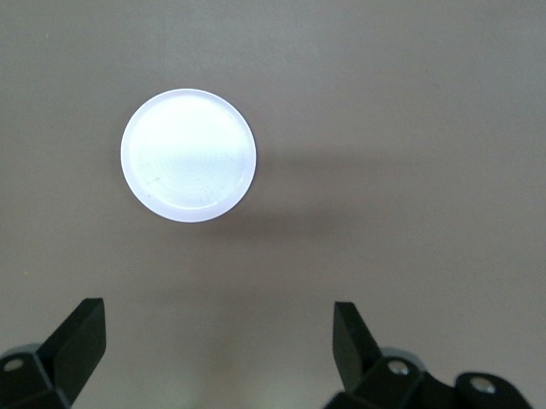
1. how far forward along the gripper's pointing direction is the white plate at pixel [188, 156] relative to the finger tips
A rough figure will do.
About 39 cm.
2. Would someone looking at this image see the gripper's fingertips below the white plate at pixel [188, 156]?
Yes.
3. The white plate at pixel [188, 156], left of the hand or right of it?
Left.
